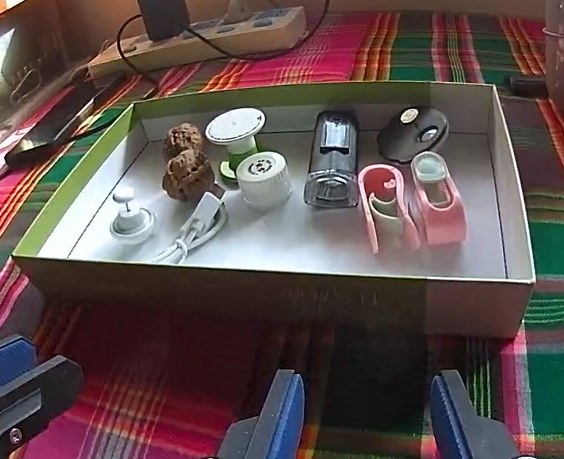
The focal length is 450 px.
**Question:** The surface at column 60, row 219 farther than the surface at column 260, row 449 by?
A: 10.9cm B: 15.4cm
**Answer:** B

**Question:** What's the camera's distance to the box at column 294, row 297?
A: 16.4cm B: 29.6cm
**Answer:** A

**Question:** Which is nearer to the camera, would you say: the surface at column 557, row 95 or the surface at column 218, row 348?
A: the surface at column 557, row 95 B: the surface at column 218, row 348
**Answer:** B

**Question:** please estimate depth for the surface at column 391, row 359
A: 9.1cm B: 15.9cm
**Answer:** B

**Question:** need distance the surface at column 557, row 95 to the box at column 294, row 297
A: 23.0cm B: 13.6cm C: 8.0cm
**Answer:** A

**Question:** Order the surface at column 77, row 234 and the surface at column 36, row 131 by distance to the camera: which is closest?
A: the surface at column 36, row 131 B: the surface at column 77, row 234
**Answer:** B

